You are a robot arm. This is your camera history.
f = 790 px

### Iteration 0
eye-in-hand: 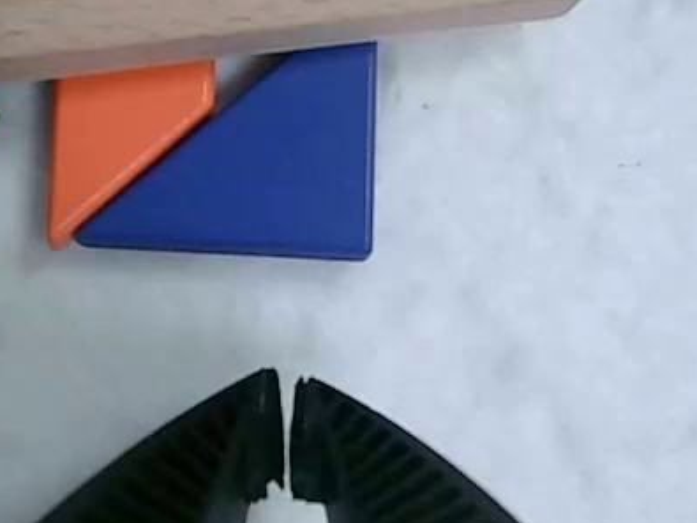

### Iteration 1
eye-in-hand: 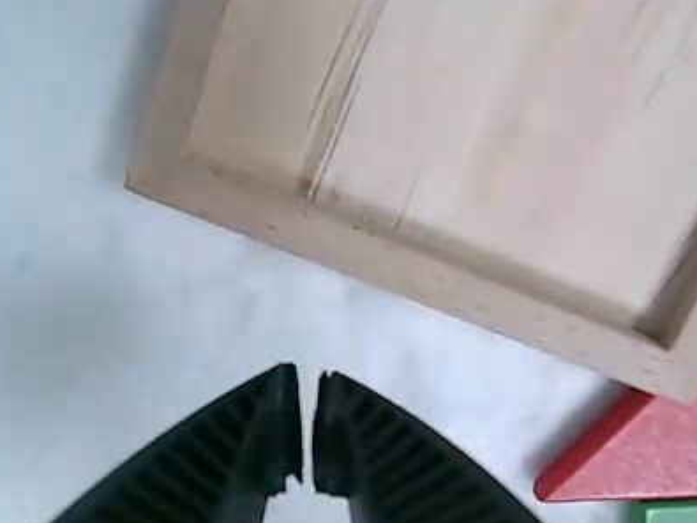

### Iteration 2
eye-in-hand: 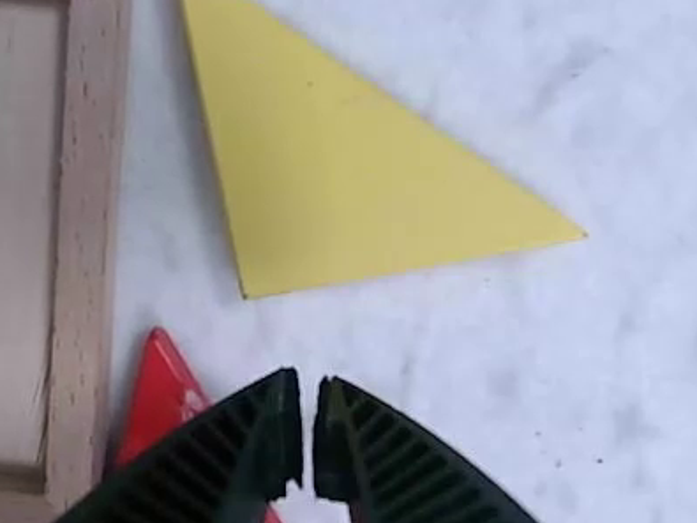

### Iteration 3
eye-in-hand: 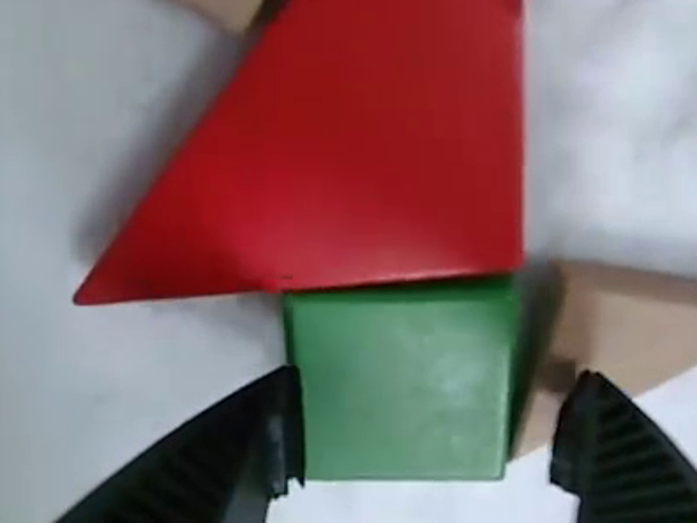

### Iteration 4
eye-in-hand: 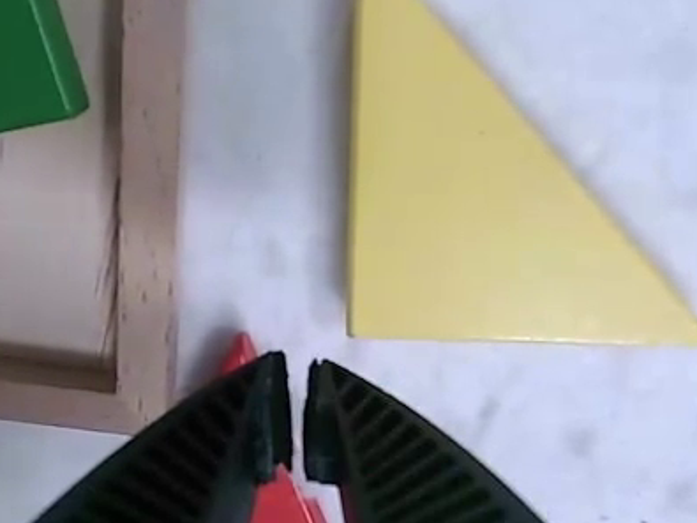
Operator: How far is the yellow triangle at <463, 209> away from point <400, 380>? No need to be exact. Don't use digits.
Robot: Four centimetres
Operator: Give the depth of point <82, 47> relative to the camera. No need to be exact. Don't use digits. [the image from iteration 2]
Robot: Sixteen centimetres
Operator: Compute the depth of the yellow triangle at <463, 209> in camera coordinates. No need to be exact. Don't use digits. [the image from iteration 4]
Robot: Fourteen centimetres
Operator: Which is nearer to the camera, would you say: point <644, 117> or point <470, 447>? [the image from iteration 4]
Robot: Point <644, 117>
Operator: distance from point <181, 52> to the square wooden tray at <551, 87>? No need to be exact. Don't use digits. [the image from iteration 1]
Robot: Seven centimetres
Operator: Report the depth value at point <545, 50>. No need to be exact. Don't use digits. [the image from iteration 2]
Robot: Sixteen centimetres
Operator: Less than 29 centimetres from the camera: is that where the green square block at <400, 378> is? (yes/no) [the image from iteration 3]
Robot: Yes
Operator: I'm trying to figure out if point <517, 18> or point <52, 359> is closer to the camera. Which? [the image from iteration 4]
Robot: Point <517, 18>
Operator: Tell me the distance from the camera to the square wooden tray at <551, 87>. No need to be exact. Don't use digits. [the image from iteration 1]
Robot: Sixteen centimetres
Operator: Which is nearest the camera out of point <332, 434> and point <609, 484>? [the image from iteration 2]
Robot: Point <332, 434>
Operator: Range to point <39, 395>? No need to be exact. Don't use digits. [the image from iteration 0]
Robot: Thirteen centimetres
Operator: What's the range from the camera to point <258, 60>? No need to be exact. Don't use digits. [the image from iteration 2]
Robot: Fifteen centimetres
